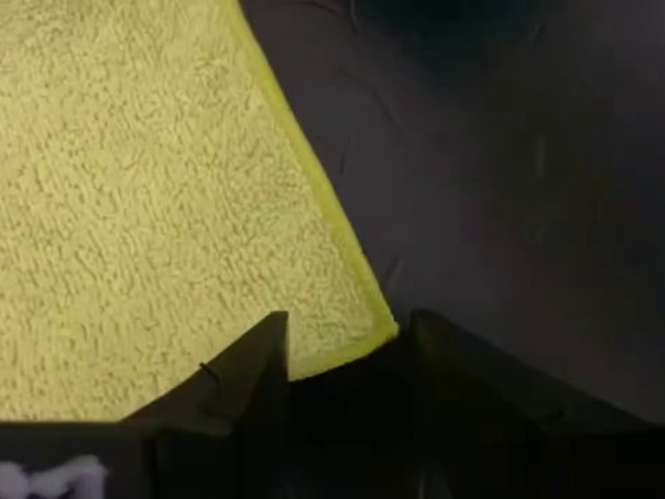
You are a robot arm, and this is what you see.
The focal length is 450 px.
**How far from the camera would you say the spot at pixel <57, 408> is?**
Approximately 121 mm

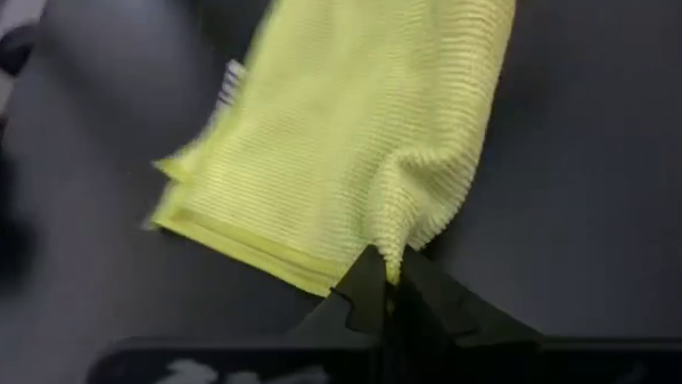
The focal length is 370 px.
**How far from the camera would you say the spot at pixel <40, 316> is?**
Approximately 166 mm

